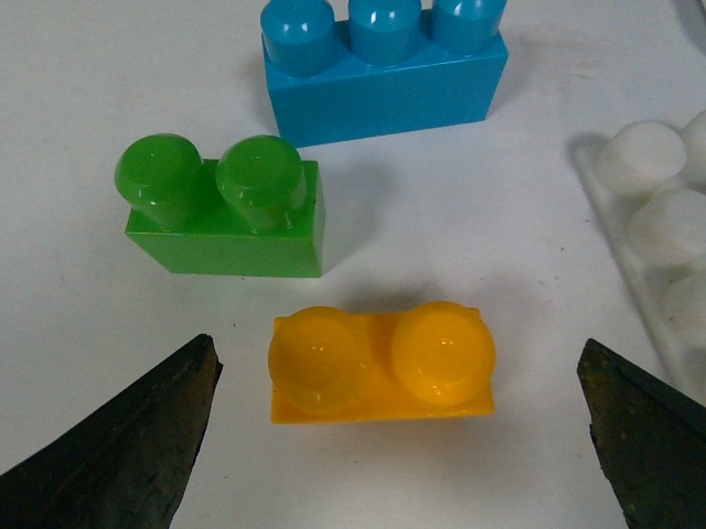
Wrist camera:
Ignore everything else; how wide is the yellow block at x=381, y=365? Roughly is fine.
3 centimeters
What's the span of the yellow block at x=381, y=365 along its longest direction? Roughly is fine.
6 centimeters
